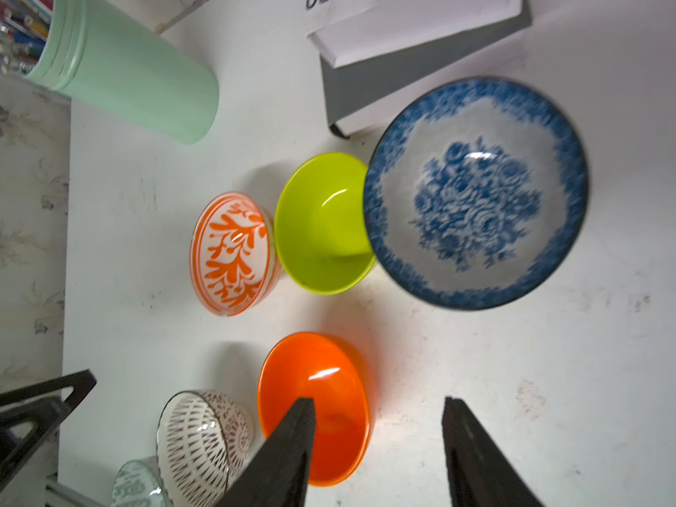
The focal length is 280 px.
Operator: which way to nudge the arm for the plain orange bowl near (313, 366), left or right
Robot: left
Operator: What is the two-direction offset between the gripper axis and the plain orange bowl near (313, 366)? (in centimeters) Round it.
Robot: left by 6 centimeters, then down by 12 centimeters
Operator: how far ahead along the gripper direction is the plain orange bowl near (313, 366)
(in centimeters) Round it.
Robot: 13 centimeters
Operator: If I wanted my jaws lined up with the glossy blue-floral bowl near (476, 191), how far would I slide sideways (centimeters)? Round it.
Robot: right by 7 centimeters
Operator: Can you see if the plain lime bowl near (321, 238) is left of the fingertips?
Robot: yes
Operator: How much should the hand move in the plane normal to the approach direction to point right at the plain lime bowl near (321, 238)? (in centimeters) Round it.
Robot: left by 5 centimeters, then down by 3 centimeters
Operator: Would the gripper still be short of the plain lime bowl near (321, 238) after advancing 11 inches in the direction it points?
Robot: no
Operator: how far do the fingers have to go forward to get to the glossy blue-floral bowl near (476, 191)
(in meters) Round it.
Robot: 0.13 meters
